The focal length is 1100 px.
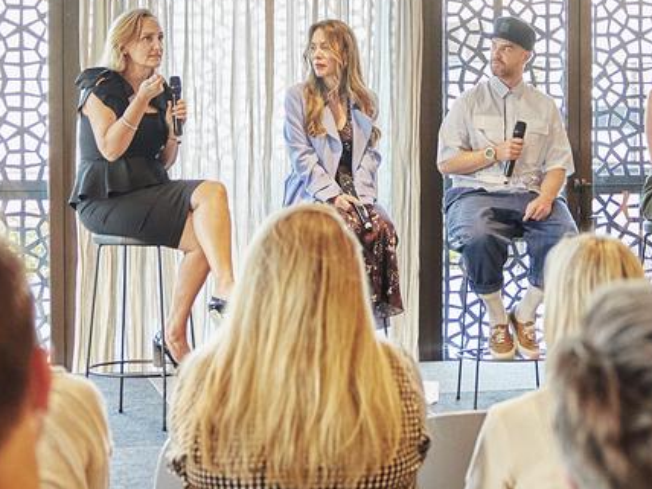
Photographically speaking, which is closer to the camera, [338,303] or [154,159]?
[338,303]

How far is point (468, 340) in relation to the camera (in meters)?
5.02

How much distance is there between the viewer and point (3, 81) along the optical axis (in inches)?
186

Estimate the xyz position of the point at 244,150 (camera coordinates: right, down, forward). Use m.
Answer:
(-0.35, -0.41, 4.80)

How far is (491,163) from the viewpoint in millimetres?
4219

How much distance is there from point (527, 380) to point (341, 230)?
9.47 ft

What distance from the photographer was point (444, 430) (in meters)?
2.27

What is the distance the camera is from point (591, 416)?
0.92 meters

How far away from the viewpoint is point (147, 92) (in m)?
3.68

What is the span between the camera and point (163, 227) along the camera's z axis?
368cm

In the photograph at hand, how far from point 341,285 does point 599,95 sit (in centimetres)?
370

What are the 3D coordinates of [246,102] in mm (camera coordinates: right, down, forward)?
(-347, -617, 4792)

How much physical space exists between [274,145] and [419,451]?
3102mm

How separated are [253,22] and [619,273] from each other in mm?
3150

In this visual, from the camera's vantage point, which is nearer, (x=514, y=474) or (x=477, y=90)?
(x=514, y=474)

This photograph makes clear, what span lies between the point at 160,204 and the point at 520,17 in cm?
218

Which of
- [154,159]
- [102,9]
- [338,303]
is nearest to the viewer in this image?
[338,303]

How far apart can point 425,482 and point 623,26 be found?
3444 mm

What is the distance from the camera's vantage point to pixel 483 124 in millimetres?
4358

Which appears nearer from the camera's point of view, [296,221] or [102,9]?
[296,221]

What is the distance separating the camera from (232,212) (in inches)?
188

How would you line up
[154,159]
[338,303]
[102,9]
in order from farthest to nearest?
[102,9], [154,159], [338,303]

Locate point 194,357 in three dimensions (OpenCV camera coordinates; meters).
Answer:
(-0.21, 0.18, 1.79)
